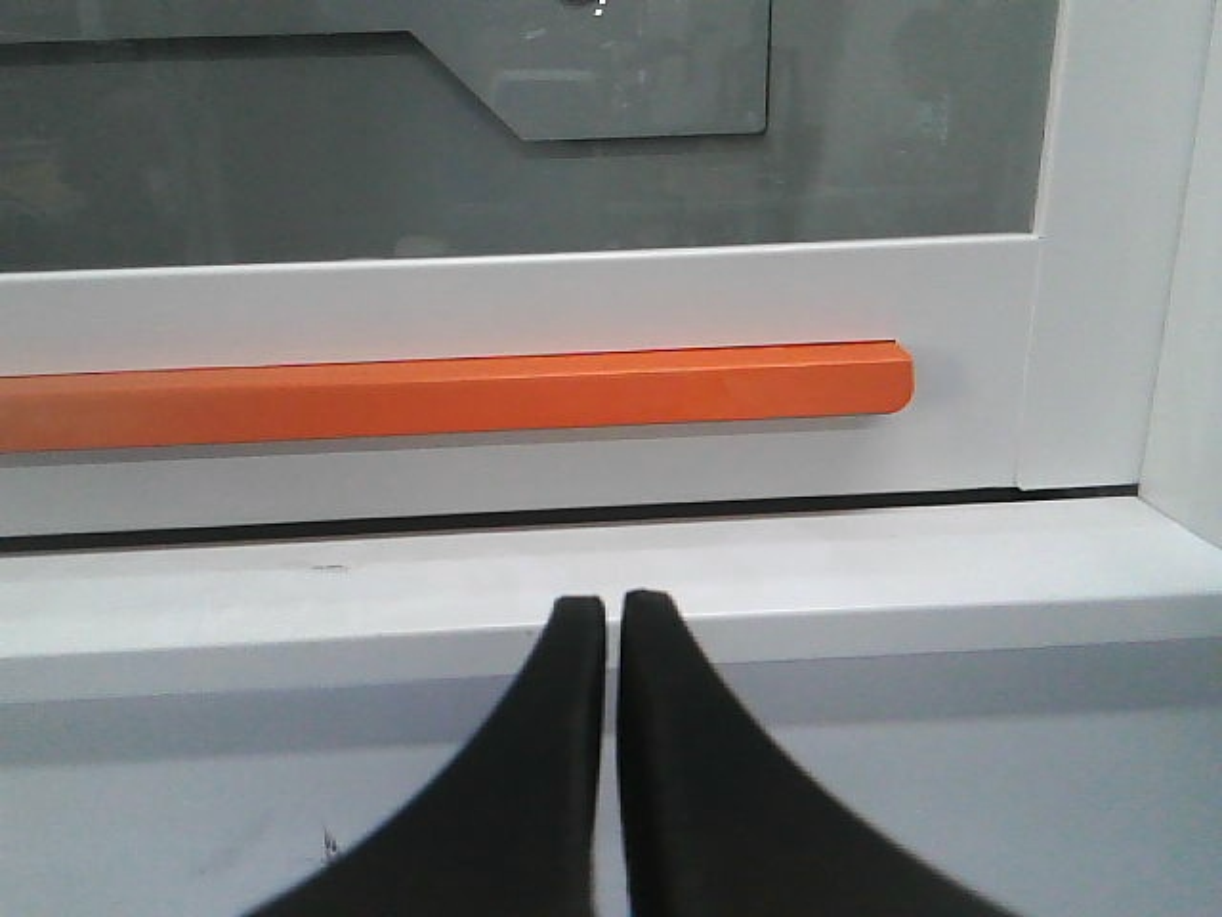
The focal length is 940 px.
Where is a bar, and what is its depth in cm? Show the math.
Location: (449, 396)
Edge pixels: (455, 359), (458, 432)
Apparent size = √((458 - 455)² + (432 - 359)²) = 73 px
Physical size ≈ 2.8 cm
Depth = focal length × physical size / apparent size = 940 × 2.8 / 73 = 36.1 cm
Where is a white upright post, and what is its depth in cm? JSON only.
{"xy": [1089, 232], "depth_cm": 35.6}
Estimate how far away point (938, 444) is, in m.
0.385
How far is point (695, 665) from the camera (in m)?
0.097
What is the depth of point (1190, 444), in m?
0.367
